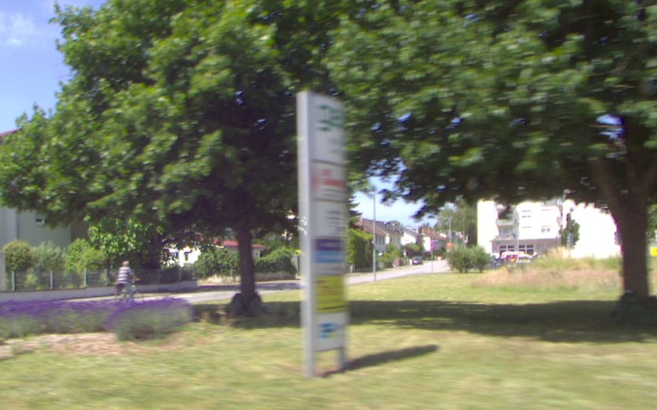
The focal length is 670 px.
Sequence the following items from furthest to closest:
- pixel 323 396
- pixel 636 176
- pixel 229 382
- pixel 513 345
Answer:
1. pixel 636 176
2. pixel 513 345
3. pixel 229 382
4. pixel 323 396

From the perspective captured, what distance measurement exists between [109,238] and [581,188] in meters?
29.6

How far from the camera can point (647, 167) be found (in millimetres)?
12946

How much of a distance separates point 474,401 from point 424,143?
5611 mm

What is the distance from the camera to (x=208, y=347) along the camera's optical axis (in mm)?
9807

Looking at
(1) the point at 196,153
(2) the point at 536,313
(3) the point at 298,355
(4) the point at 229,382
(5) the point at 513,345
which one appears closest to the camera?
(4) the point at 229,382

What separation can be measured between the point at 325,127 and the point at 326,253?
52.3 inches

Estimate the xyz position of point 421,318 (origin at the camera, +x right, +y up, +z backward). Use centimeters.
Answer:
(192, -231, -1437)

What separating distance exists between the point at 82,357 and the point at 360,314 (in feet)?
27.3

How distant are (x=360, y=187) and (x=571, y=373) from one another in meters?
6.64

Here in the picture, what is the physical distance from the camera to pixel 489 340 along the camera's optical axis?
401 inches

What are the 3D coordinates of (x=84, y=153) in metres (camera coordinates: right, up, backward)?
(-5.01, 1.05, -13.40)

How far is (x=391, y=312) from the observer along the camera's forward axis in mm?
16226

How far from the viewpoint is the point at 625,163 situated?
1432 cm

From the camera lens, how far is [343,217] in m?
7.79

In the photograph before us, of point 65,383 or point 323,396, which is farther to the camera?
point 65,383

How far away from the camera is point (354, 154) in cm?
1163

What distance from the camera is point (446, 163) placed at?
10.2 meters

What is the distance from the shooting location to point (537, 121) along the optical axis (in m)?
9.53

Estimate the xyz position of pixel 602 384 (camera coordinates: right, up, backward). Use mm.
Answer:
(2567, -1650, -6687)

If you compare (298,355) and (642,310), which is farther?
(642,310)

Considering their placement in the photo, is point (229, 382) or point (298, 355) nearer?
point (229, 382)

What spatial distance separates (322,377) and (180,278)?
3571 cm
